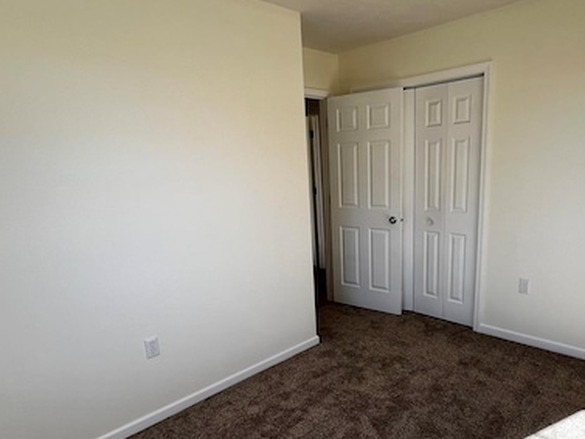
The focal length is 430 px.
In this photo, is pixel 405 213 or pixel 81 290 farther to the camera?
pixel 405 213

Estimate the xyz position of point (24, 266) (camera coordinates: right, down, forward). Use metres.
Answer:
(-1.16, 0.21, 1.97)

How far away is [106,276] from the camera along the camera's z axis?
87.1 inches

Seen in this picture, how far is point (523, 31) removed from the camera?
2829 millimetres

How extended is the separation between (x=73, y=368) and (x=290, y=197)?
5.37ft

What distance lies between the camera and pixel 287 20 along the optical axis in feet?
9.63

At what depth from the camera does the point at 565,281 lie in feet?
9.05

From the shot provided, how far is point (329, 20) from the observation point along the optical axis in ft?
10.4

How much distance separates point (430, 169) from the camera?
354 cm

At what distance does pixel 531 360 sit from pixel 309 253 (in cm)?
172

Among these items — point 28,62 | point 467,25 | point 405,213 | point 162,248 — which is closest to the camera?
point 28,62

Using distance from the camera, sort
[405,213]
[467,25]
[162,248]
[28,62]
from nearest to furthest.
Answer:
[28,62] < [162,248] < [467,25] < [405,213]

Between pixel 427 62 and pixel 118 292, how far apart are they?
2765mm

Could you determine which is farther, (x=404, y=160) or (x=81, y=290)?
(x=404, y=160)

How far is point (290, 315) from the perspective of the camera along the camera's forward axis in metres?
3.09

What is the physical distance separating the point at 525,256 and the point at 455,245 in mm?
585

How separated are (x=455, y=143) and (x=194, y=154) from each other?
202cm

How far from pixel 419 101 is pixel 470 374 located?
2.16 metres

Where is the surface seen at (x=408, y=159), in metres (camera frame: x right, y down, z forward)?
(1.00, -0.50, 3.62)

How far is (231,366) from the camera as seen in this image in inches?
109

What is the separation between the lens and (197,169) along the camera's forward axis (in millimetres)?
2540

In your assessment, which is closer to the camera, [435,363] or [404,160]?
[435,363]

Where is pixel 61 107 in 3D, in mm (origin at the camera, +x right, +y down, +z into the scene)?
(-1018, -486, 2063)
